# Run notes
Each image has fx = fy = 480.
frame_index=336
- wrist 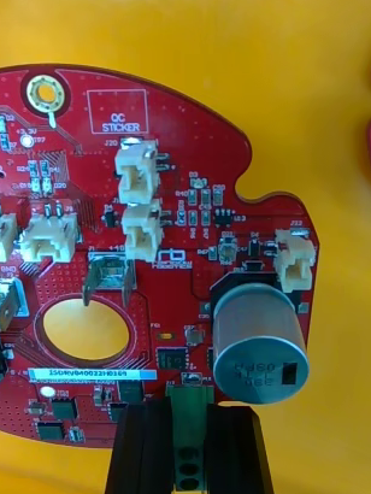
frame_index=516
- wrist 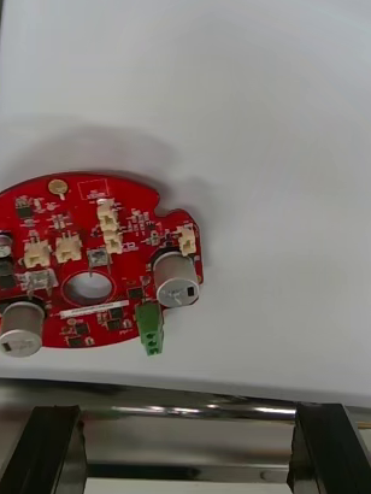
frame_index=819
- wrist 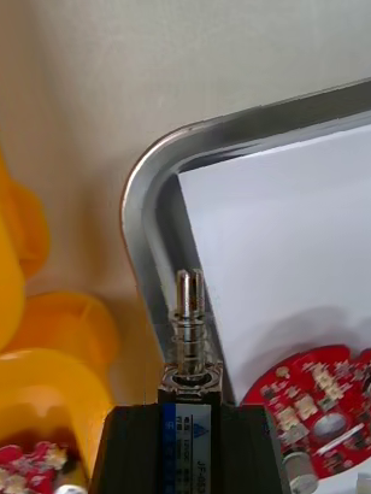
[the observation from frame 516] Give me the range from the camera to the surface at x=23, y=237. About 16.7 cm.
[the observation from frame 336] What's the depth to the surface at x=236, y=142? About 8.8 cm.
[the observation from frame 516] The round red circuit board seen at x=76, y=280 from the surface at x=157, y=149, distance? About 6.0 cm.
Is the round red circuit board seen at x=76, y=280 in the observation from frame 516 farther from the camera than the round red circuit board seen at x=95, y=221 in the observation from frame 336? Yes.
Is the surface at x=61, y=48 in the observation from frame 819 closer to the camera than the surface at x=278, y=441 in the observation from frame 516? Yes.
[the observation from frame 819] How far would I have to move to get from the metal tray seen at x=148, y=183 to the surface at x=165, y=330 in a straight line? About 6.6 cm.
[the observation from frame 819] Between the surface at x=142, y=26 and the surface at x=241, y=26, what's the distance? About 4.4 cm.
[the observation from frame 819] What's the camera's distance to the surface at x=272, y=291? About 23.8 cm.
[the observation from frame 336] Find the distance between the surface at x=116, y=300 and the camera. About 10.8 cm.
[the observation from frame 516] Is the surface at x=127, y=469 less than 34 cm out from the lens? Yes.
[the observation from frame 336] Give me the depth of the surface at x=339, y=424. About 19.6 cm.
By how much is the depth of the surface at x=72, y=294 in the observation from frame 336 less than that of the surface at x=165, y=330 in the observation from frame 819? 10.6 cm.
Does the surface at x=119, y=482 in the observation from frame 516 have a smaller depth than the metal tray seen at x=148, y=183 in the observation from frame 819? No.
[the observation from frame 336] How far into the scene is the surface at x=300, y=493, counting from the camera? About 21.8 cm.
